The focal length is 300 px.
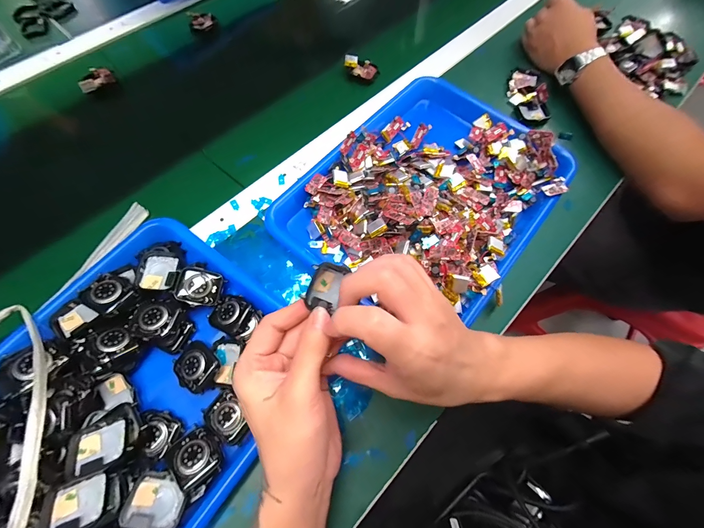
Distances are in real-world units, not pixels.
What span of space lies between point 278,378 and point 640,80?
2.212 feet

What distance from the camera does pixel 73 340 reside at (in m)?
0.281

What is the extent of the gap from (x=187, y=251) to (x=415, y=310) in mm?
273

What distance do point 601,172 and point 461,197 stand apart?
229 mm

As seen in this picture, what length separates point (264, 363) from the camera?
0.707ft

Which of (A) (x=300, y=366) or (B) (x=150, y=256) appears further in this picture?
(B) (x=150, y=256)

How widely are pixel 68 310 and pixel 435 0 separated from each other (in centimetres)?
124.3

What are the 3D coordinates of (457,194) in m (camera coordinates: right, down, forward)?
(0.120, -0.080, 0.342)

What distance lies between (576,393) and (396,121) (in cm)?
36.7

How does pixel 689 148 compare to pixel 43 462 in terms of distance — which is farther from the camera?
pixel 689 148

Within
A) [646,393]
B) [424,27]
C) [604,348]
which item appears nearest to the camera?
[646,393]

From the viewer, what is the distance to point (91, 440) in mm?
250

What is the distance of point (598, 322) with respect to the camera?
93.0cm

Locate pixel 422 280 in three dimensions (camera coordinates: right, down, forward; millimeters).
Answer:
(51, 12, 217)

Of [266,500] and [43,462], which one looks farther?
[43,462]

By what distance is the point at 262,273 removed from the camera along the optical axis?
334 millimetres

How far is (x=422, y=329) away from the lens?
189 mm

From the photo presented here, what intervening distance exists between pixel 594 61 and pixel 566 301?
49.7 cm

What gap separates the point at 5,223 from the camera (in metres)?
0.647

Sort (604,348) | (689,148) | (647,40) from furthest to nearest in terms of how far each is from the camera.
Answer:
(647,40) > (689,148) > (604,348)

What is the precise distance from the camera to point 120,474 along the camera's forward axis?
245mm

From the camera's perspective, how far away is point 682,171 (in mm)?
351

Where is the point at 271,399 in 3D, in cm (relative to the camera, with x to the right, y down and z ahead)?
(-5.3, 8.9, 19.6)
